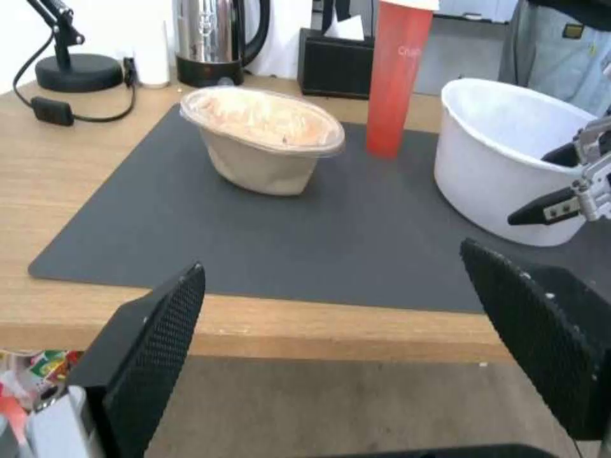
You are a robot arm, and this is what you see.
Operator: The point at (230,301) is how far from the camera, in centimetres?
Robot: 26
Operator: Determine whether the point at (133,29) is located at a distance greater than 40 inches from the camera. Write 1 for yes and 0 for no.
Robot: 0
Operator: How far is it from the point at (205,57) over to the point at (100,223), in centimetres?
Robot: 43
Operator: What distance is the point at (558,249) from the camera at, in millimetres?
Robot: 375
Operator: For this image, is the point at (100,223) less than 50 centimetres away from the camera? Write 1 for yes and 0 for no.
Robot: 1
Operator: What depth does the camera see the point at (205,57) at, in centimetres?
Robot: 65
